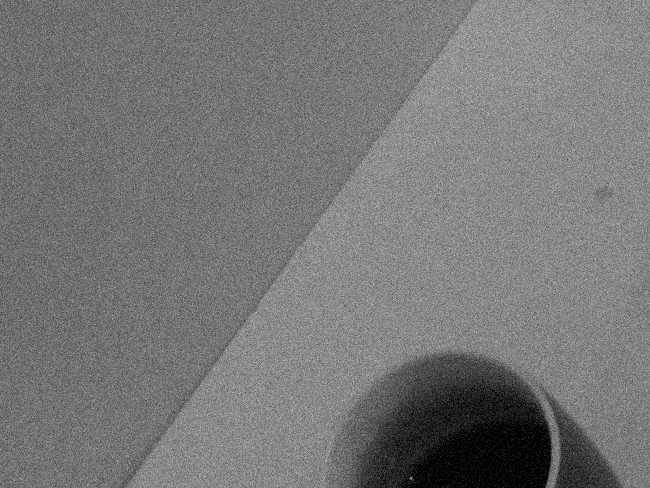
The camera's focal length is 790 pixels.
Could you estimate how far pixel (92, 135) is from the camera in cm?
37.6 centimeters.
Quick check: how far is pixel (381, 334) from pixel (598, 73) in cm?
20.0 centimeters.
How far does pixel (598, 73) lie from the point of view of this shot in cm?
46.5 centimeters.
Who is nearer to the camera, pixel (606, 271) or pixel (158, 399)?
Pixel (606, 271).
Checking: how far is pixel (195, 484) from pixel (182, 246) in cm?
12.4 centimeters.
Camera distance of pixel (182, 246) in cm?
42.9 centimeters.
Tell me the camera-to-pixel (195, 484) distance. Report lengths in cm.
41.4 centimeters.
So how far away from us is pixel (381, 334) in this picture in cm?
41.7 centimeters.
